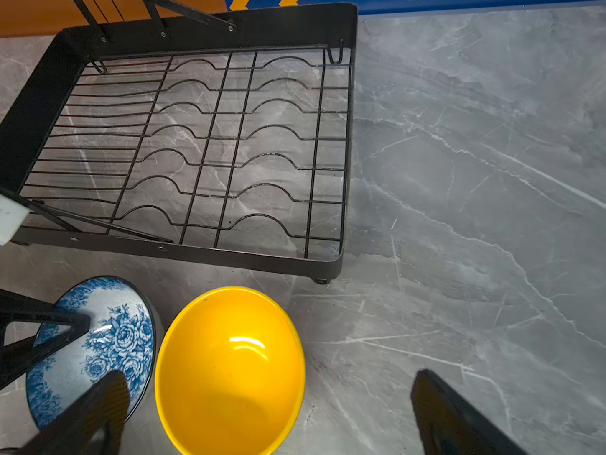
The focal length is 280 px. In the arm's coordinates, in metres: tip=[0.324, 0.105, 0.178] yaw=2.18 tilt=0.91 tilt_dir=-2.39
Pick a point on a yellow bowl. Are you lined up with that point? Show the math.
Yellow bowl: pixel (230, 376)
Where the gripper would land if it went straight down: (300, 371)
Offset right in the image: about -0.063 m
Offset up in the image: about -0.005 m
Image right, in the arm's axes = (cos(yaw), sin(yaw)) = (cos(2.18), sin(2.18)) = (-0.572, 0.820)
Image up, in the arm's axes = (-sin(yaw), cos(yaw)) = (-0.820, -0.572)
Move = offset right * image right + offset up * image up = -0.063 * (-0.572, 0.820) + (-0.005) * (-0.820, -0.572) = (0.040, -0.049) m
Target = tip + move = (0.324, 0.105) + (0.040, -0.049) = (0.364, 0.056) m
Distance to move = sqrt(0.040^2 + (-0.049)^2) = 0.063 m
Lined up (within 0.02 m)? 0.063 >= 0.02, so no
